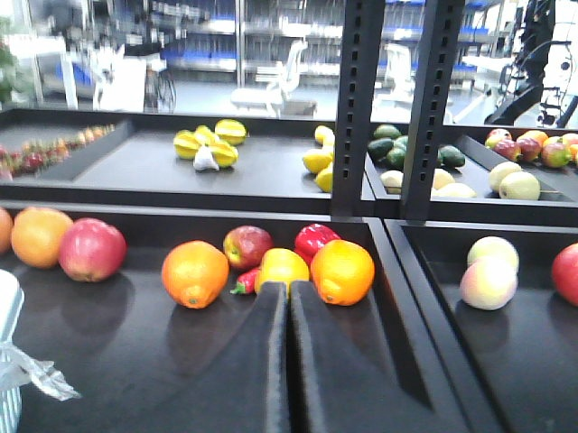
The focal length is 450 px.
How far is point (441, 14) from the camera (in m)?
0.679
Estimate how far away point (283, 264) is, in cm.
63.3
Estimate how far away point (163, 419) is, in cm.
6.0
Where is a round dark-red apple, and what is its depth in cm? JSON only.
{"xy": [93, 245], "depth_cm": 66.1}
